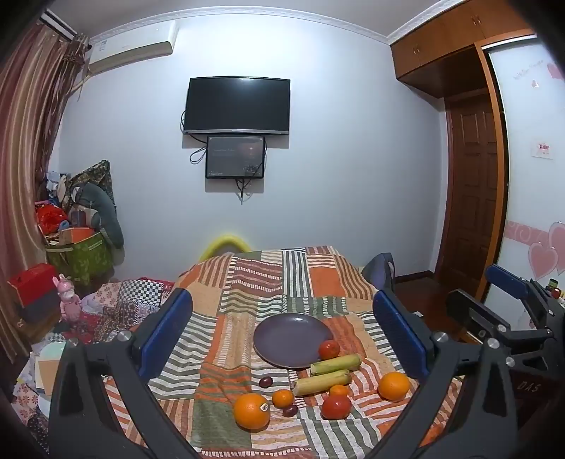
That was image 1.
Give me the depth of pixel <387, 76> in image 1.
Around 149 cm.

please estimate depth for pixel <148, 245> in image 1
Around 140 cm.

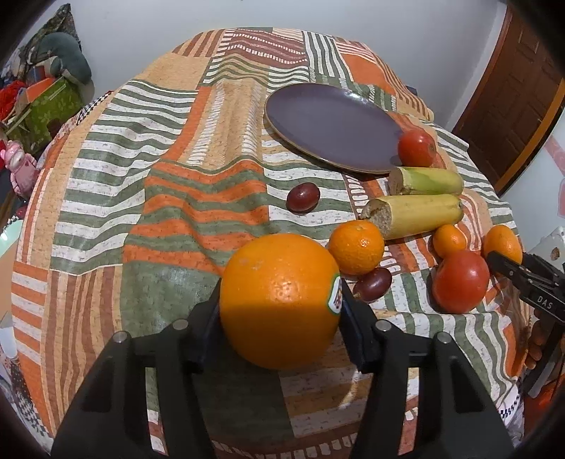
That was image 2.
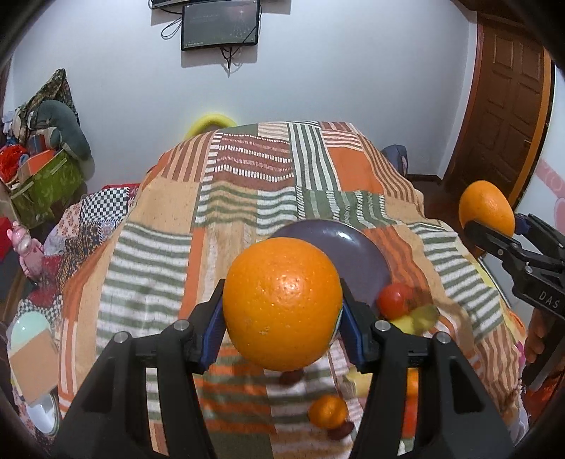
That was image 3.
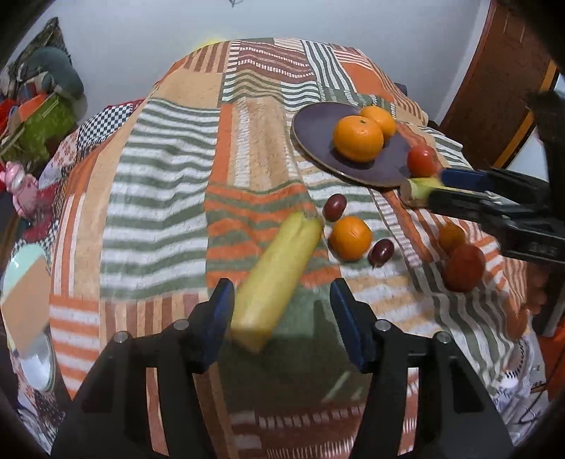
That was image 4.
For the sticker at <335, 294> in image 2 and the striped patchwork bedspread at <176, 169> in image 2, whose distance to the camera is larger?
The striped patchwork bedspread.

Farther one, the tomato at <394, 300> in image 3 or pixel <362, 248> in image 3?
Pixel <362, 248> in image 3.

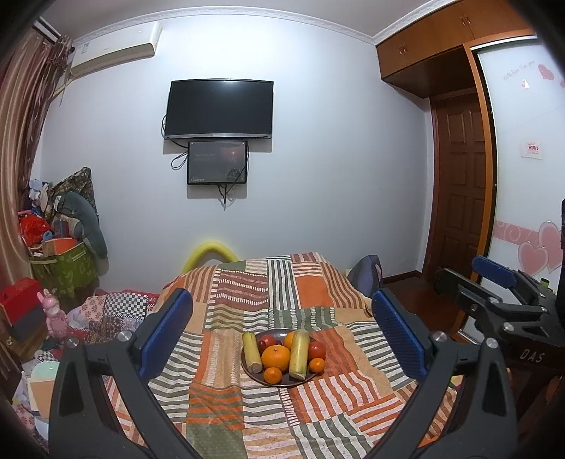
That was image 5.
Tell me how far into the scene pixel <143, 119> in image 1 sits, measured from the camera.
Around 121 cm.

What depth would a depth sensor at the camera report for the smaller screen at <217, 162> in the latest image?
Around 129 cm.

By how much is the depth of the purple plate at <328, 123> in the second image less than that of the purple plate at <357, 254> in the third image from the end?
7 cm.

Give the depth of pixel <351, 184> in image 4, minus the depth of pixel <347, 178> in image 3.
-24 cm.

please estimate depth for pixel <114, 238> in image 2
Around 13 cm.

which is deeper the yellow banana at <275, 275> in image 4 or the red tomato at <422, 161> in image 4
The red tomato.

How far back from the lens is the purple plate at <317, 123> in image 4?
Around 29 cm.

